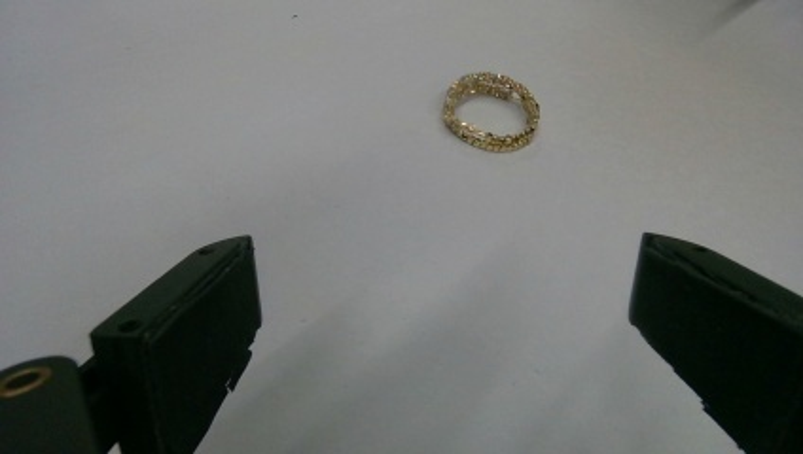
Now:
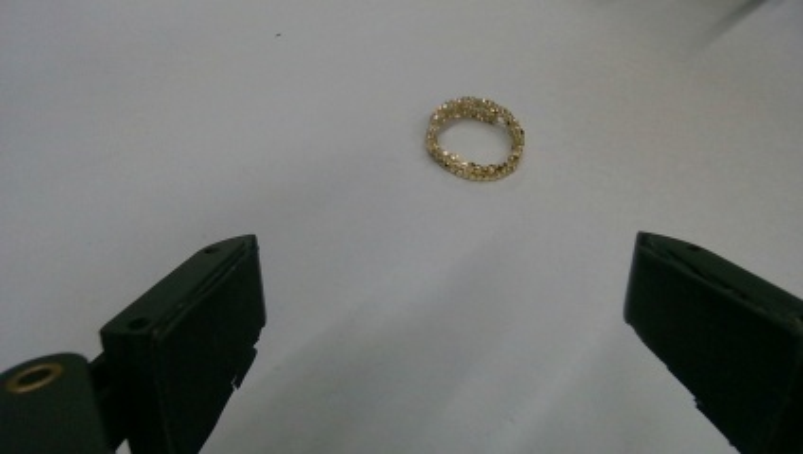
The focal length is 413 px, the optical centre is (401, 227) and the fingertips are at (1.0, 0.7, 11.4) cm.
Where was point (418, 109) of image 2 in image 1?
[434, 84]
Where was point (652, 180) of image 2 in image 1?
[666, 154]
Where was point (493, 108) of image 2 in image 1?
[508, 84]
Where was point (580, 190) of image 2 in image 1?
[595, 161]
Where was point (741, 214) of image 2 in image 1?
[754, 186]
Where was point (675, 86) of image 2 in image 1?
[683, 68]
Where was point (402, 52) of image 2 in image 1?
[417, 32]
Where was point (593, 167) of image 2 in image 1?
[608, 141]
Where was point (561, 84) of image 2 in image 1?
[573, 64]
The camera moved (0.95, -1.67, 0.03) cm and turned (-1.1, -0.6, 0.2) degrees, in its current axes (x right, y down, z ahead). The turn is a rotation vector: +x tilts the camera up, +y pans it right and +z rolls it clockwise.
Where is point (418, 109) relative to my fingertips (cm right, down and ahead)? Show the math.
Match in image 1: (434, 84)
Lens distortion: small
Corrected for the turn = (434, 84) rotated by (1.1, 0.6, -0.2) degrees = (438, 75)
Shift in y = 75 - 109 = -34 px
Pixels from centre = 75 - 227 = -152 px
Depth = (focal length * move down - pixels from centre * move ahead) / shift = (413 * (-1.67) - (-152) * 0.03) / (-34) = (-689.71 - (-4.56)) / (-34) = -685.15 / (-34) = 20.2 cm
Right of the camera = (x - centre x) * depth / focal length = (418 - 401) * 20.2 / 413 = 0.8 cm
Down from the camera = (y - centre y) * depth / focal length = (109 - 227) * 20.2 / 413 = -5.8 cm
From the fingertips = (right, down, depth) - fingertips = (0.8, -5.8, 20.2) - (1.0, 0.7, 11.4) = (-0.2, -6.5, 8.8) cm
Would closing now pinch that exact spot? no
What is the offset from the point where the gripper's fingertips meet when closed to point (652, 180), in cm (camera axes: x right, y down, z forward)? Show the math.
Match in image 1: (666, 154)
Lens distortion: small
Corrected for the turn = (666, 154) rotated by (1.1, 0.6, -0.2) degrees = (673, 144)
Shift in y = 144 - 180 = -36 px
Pixels from centre = 144 - 227 = -83 px
Depth = (focal length * move down - pixels from centre * move ahead) / shift = (413 * (-1.67) - (-83) * 0.03) / (-36) = (-689.71 - (-2.49)) / (-36) = -687.22 / (-36) = 19.1 cm
Right of the camera = (x - centre x) * depth / focal length = (652 - 401) * 19.1 / 413 = 11.6 cm
Down from the camera = (y - centre y) * depth / focal length = (180 - 227) * 19.1 / 413 = -2.2 cm
From the fingertips = (right, down, depth) - fingertips = (11.6, -2.2, 19.1) - (1.0, 0.7, 11.4) = (10.6, -2.9, 7.7) cm
Would closing now pinch that exact spot? no
